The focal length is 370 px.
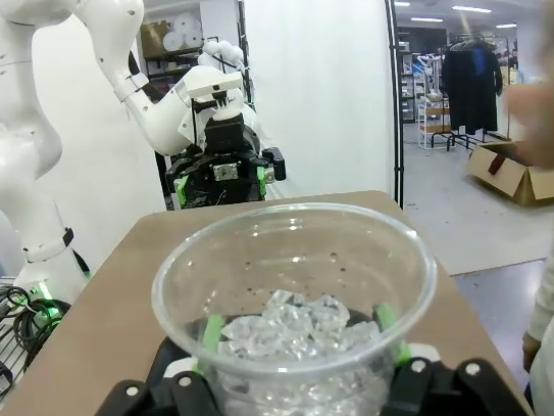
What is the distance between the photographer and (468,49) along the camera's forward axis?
3.419 meters

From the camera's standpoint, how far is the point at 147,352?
1.355 feet

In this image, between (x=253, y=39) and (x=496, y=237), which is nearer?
(x=253, y=39)

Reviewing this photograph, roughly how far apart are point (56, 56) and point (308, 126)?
1451 millimetres

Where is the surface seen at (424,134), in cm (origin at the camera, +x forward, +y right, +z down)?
(453.3, 196.4, -97.6)

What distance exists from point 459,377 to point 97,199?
5.863 feet

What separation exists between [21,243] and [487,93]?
4.397m

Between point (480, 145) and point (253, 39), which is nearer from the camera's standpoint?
point (253, 39)

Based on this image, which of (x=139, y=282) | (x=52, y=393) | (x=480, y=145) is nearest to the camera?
(x=52, y=393)

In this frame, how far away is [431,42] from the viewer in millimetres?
5311

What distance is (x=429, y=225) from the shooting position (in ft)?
8.049

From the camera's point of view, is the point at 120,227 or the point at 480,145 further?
the point at 480,145

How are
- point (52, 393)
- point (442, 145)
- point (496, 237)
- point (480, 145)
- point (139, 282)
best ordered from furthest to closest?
point (442, 145) > point (480, 145) > point (496, 237) > point (139, 282) > point (52, 393)

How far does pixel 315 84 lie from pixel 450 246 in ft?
4.331

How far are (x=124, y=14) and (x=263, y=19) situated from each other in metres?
1.649

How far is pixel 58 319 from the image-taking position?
22.71 inches

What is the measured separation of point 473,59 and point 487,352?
13.377ft

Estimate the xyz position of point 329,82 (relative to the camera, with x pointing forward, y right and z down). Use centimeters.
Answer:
(208.2, 31.1, -74.7)

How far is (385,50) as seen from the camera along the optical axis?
203.3 cm

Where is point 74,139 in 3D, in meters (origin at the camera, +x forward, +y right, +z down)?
(1.510, -0.940, -0.320)

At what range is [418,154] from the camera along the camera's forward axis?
4132 millimetres

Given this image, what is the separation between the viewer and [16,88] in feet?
1.722

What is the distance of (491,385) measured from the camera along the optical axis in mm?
85
